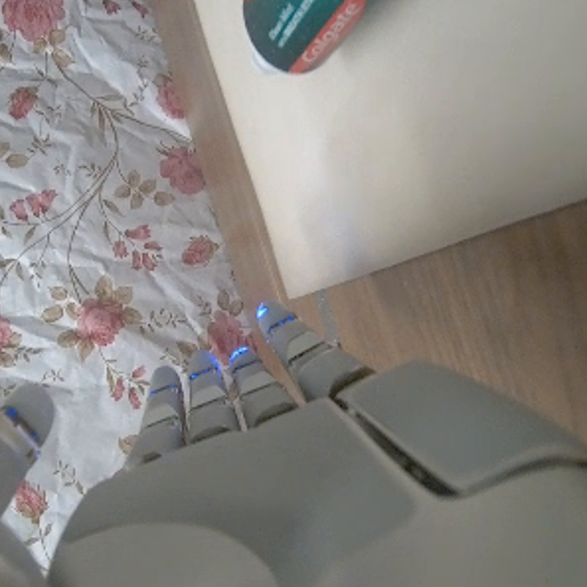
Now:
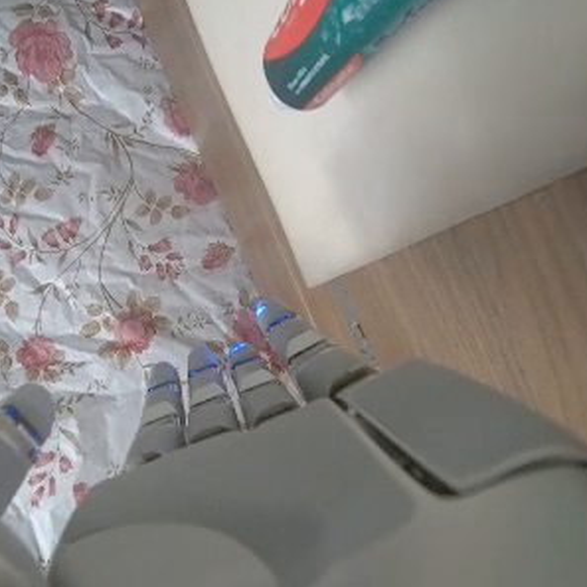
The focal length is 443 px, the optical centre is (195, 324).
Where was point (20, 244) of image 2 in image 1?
out of view
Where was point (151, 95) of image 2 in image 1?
[145, 69]
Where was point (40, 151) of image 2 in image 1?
[18, 114]
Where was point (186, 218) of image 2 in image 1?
[170, 206]
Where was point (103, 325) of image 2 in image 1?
[67, 311]
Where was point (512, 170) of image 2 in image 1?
[558, 159]
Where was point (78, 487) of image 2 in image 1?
hidden
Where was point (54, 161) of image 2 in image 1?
[32, 126]
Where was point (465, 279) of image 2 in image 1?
[470, 304]
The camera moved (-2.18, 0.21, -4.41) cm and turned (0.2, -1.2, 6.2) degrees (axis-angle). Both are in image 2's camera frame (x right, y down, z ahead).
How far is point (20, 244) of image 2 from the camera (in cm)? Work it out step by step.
Same point in image 1: out of view, so can't triangulate
Depth by eye ≈ 57.6 cm
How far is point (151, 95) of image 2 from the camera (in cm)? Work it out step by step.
Same point in image 1: (145, 69)
Lens distortion: small, but non-square pixels can throw off triangulation
Depth by eye ≈ 61.2 cm
